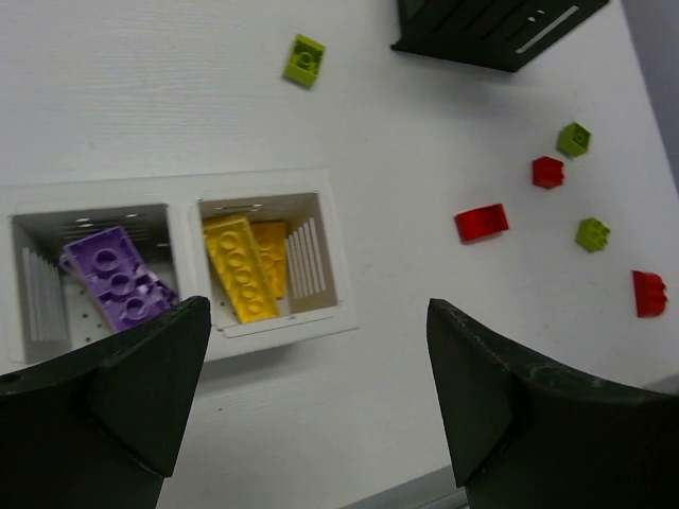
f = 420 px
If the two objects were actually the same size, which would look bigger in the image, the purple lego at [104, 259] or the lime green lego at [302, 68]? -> The purple lego
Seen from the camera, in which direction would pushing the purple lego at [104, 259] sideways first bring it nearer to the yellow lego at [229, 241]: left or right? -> Right
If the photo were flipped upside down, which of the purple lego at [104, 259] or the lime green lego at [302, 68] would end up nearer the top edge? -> The purple lego
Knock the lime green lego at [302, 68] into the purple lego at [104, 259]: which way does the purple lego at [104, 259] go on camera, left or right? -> Left
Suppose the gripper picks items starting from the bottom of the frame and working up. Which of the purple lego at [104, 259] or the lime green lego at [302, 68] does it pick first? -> The purple lego
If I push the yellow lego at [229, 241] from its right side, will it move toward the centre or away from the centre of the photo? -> Away from the centre
